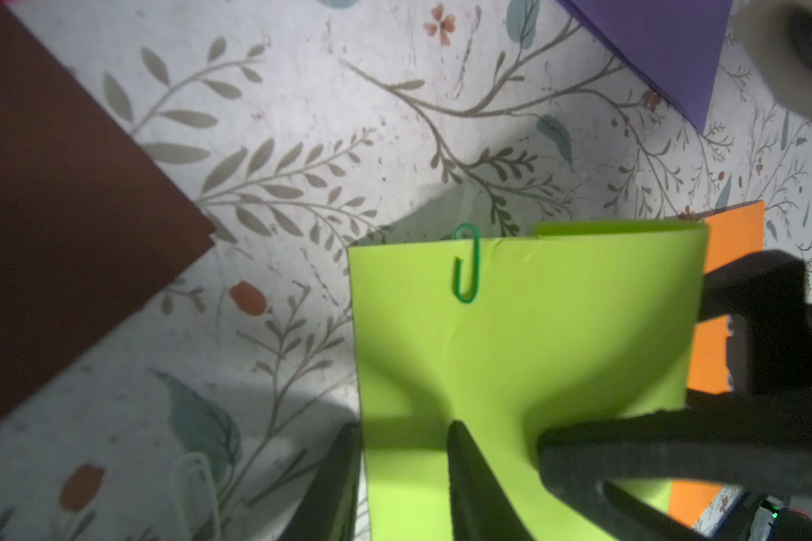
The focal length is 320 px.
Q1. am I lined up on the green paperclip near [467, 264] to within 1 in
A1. No.

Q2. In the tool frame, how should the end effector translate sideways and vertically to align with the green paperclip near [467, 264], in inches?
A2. 0.8 right; 1.7 up

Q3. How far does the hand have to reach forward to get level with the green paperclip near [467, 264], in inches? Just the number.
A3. 0.9

